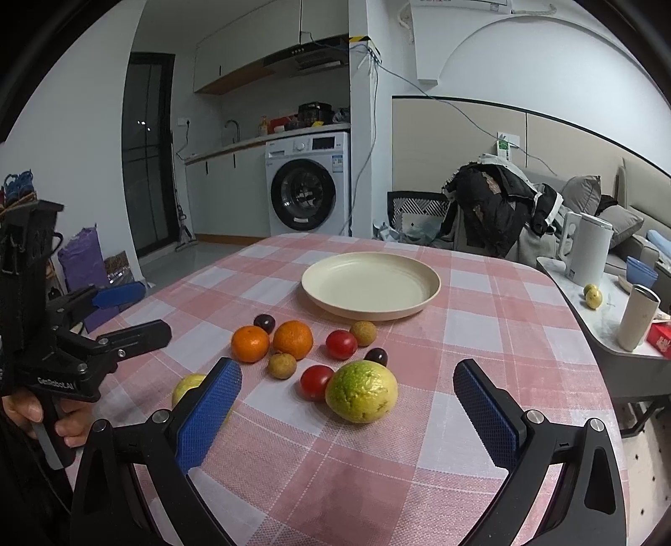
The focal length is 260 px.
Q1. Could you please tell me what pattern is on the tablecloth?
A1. Pink and white checks

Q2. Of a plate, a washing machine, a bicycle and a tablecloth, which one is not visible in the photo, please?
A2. Bicycle

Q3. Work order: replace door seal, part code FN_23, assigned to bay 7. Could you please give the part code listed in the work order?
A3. The part code is FN_23.

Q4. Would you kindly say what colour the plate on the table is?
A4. The plate is cream-coloured.

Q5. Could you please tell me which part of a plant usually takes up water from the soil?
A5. The roots

Q6. Looking at this photo, what's the depth of the cherry tomato at column 317, row 382? Report lengths in m.
A6. 0.205 metres

